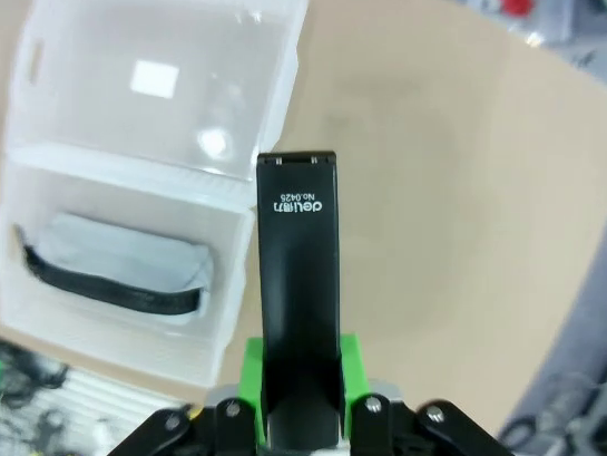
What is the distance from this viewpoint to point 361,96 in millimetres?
423

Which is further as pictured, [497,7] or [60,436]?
[497,7]

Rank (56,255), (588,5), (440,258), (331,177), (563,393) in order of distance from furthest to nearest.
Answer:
1. (563,393)
2. (588,5)
3. (440,258)
4. (56,255)
5. (331,177)

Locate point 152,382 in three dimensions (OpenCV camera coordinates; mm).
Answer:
(-208, 210, 499)

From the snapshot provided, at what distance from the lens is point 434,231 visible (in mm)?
465

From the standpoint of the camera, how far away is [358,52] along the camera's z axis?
410mm

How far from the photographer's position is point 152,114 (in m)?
0.416

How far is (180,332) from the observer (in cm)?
47.5

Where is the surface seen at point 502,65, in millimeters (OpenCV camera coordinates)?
(236, -196, 415)

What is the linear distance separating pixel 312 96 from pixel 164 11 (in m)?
0.194

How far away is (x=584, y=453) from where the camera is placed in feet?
4.779

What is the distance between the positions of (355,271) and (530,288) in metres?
0.253

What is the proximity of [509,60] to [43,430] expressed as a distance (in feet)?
3.277

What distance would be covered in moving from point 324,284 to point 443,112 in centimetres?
36.7

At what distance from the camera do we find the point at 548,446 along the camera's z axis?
68.05 inches

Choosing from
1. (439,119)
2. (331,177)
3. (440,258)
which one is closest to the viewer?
(331,177)

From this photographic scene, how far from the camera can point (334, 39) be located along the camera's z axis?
15.95 inches

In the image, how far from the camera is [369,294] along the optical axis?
48.2 cm

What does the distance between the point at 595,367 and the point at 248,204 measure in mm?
2115

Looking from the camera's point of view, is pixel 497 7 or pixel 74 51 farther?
pixel 497 7

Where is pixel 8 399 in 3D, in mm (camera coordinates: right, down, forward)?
(-587, 332, 596)

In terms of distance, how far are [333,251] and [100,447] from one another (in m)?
0.758

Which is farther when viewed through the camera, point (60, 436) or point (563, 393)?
point (563, 393)
